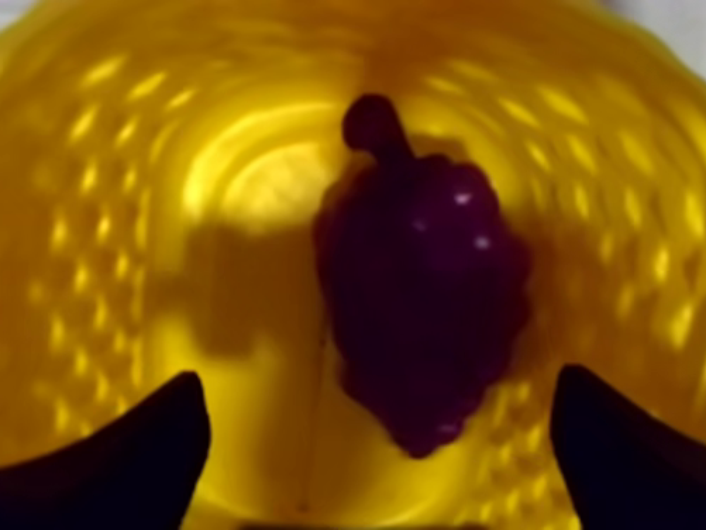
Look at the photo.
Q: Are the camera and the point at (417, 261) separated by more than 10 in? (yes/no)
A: no
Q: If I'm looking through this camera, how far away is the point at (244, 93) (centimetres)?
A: It's about 17.1 cm away.
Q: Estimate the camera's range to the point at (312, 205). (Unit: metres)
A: That's 0.173 m.
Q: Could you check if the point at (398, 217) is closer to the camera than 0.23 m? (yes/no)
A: yes
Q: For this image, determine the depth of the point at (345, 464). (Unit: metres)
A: 0.201 m.
